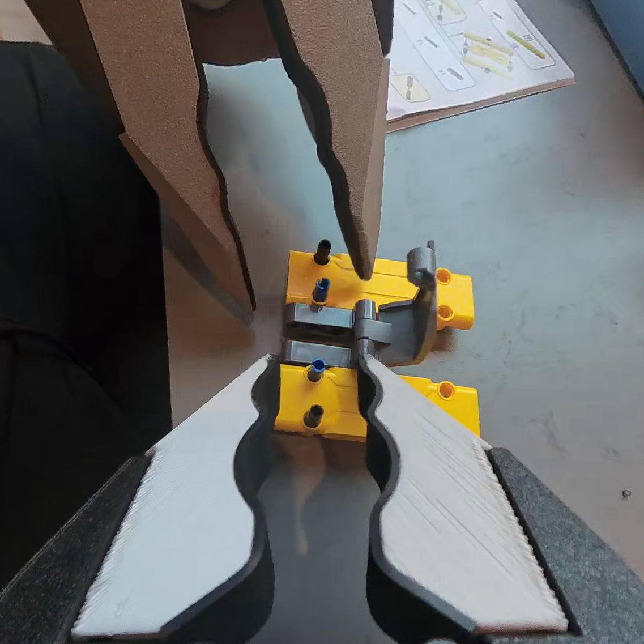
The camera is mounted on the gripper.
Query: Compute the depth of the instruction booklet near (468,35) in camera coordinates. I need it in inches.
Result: That's 11.2 inches.
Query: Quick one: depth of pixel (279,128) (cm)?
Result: 23.5 centimeters or so.
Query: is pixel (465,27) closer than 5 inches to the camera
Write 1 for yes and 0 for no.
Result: 0
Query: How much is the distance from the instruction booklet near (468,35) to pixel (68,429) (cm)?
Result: About 31.3 centimeters, straight-line.
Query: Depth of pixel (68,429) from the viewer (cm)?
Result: Looks like 25.5 centimeters.
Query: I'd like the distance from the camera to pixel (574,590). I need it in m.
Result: That's 0.061 meters.
